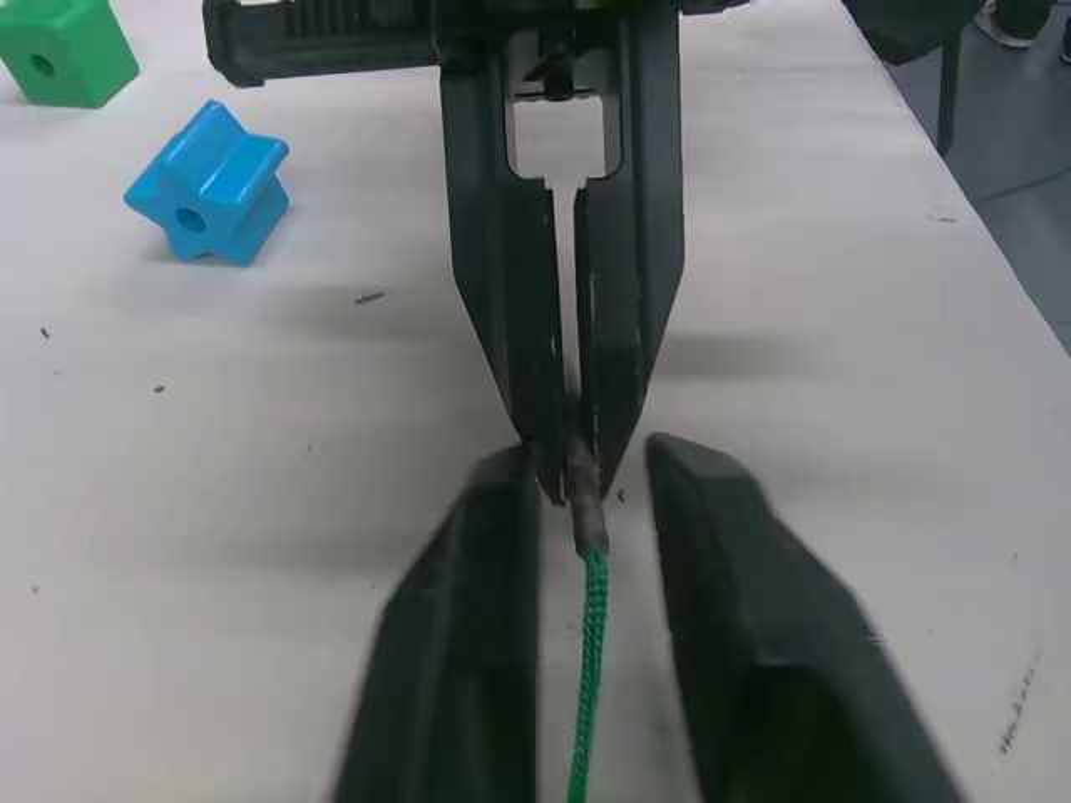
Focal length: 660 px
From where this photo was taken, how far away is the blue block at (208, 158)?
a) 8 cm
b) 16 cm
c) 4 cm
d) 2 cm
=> b
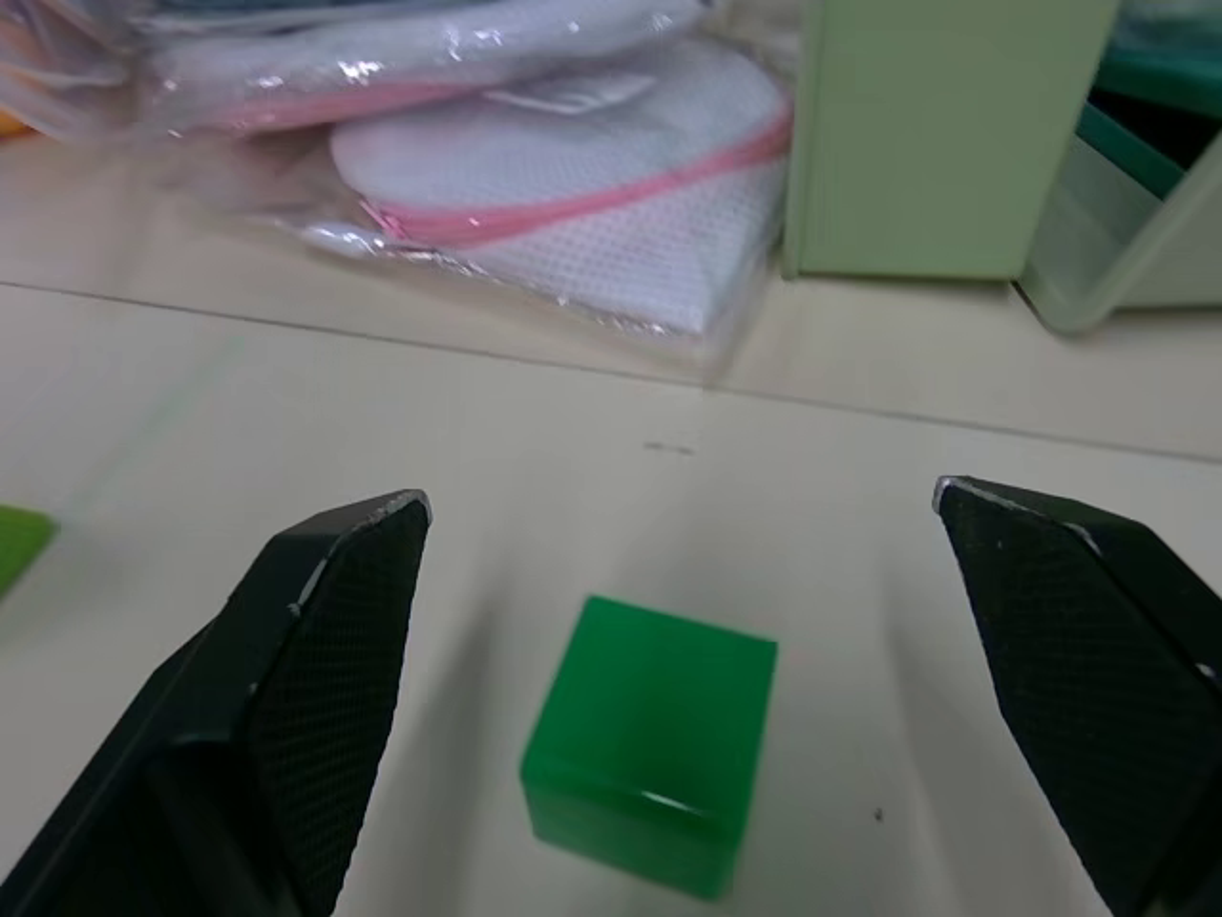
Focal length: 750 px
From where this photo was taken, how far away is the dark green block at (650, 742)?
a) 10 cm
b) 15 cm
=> a
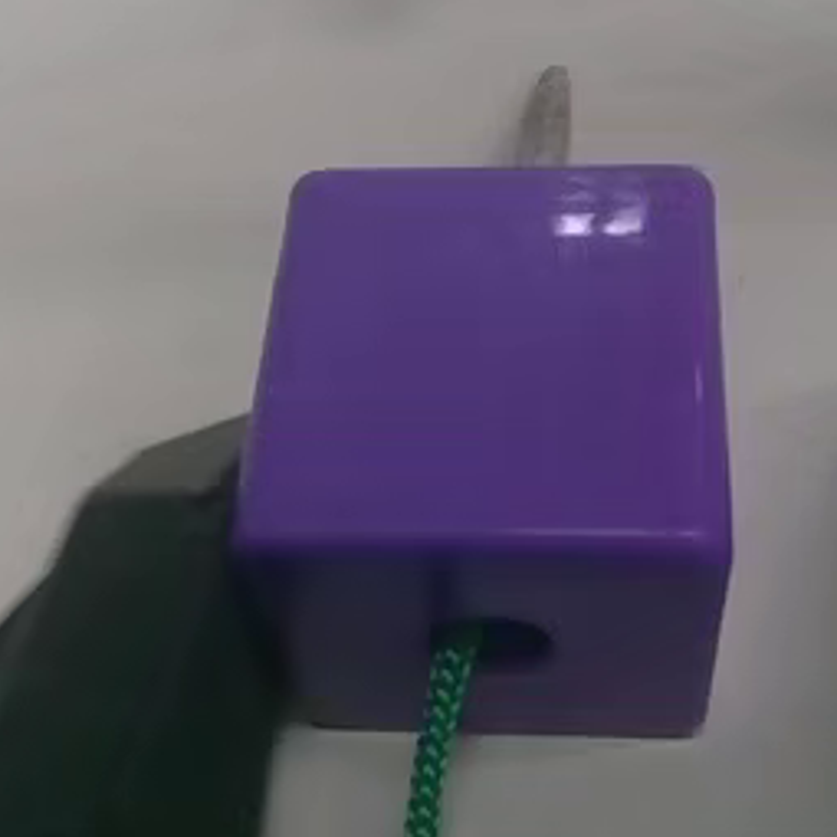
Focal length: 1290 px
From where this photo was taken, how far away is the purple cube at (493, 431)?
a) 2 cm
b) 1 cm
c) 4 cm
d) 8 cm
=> d
